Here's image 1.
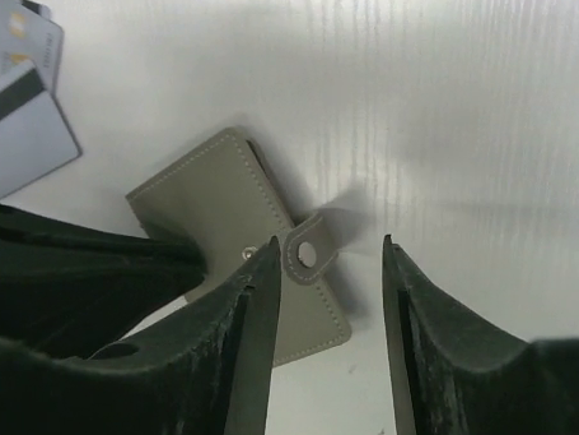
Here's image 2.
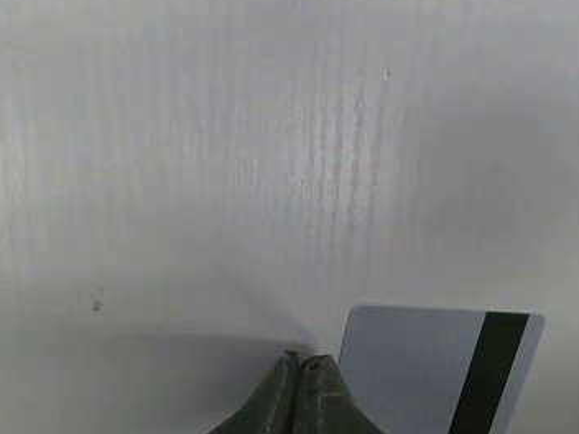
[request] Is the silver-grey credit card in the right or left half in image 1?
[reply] left
